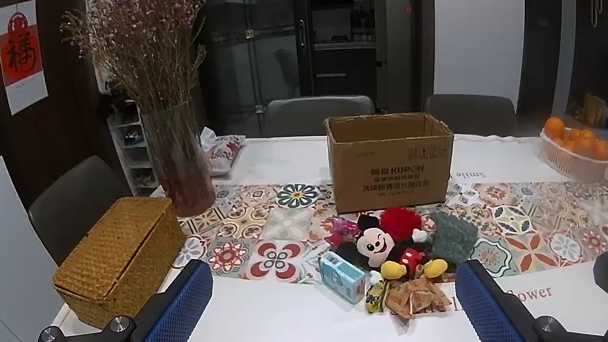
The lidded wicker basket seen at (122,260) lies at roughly 14 in from the camera.
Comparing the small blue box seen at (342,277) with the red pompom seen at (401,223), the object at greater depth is the red pompom.
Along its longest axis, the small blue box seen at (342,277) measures 3 in.
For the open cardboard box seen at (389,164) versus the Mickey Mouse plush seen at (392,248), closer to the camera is the Mickey Mouse plush.
